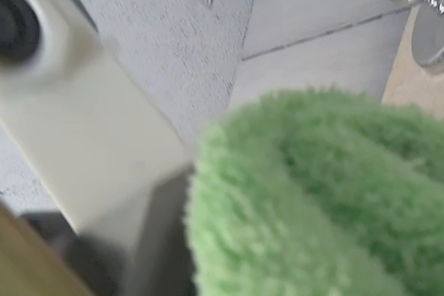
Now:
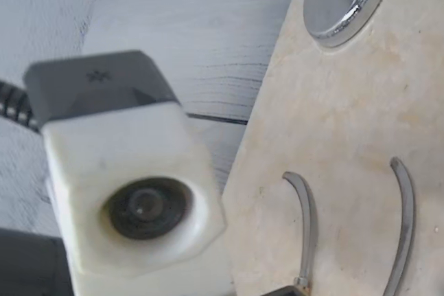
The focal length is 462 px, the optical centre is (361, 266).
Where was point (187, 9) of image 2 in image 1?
[311, 58]
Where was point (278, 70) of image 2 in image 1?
[391, 100]
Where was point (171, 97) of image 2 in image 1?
moved
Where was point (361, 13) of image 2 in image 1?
out of view
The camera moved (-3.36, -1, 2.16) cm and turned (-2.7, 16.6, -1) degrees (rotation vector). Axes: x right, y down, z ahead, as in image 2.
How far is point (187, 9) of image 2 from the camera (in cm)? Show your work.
Match in image 1: (311, 58)
Lens distortion: small, but non-square pixels can throw off triangulation
Depth ~ 61.9 cm
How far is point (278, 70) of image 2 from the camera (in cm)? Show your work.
Match in image 1: (391, 100)
Lens distortion: small, but non-square pixels can throw off triangulation
Depth ~ 66.0 cm
